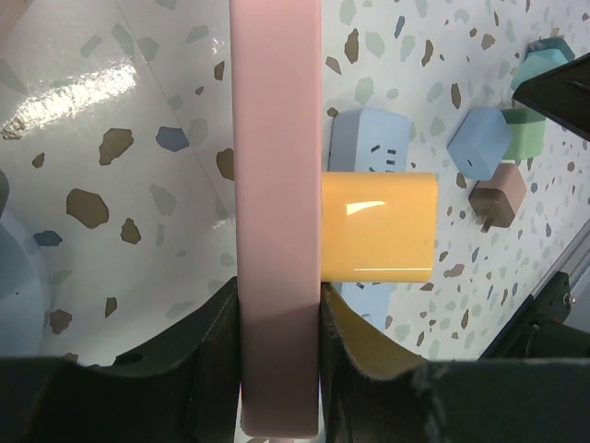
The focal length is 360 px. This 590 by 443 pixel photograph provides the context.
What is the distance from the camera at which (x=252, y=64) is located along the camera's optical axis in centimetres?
10.3

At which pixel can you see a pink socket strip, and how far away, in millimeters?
(275, 185), 108 millimeters

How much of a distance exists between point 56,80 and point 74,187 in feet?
0.143

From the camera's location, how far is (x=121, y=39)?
0.508 ft

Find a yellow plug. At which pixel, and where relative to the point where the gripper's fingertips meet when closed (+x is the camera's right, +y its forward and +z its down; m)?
(378, 226), offset (0.036, -0.021, -0.024)

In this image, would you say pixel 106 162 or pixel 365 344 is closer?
pixel 365 344

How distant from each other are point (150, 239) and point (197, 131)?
0.058 m

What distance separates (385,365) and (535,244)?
0.433 metres

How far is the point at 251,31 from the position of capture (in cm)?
10.2

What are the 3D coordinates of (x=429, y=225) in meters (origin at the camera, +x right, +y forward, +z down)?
(0.046, 0.128, 0.000)

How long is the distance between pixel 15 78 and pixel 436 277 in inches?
12.12

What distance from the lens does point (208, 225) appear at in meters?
0.191

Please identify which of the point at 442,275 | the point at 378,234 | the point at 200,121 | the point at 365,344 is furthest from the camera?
the point at 442,275

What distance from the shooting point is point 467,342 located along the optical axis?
14.31 inches

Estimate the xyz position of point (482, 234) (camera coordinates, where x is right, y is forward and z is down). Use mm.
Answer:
(176, 347, 10)

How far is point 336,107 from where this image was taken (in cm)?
22.5

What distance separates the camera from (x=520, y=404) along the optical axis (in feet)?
0.101

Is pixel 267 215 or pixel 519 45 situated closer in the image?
pixel 267 215

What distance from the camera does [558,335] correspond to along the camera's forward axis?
1.279ft
